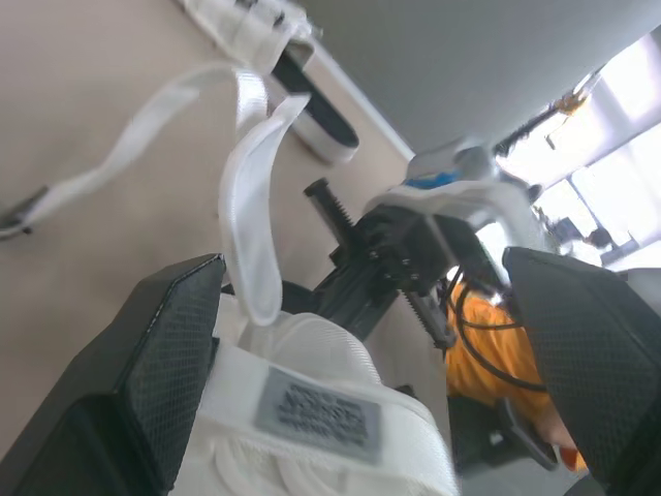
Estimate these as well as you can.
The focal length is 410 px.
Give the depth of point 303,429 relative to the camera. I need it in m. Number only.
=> 0.095
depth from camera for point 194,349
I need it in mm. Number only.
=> 82
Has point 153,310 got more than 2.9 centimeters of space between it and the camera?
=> yes
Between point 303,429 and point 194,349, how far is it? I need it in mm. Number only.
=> 33
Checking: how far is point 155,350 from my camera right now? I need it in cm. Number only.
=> 6.4
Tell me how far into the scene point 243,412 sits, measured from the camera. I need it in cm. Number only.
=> 9.1
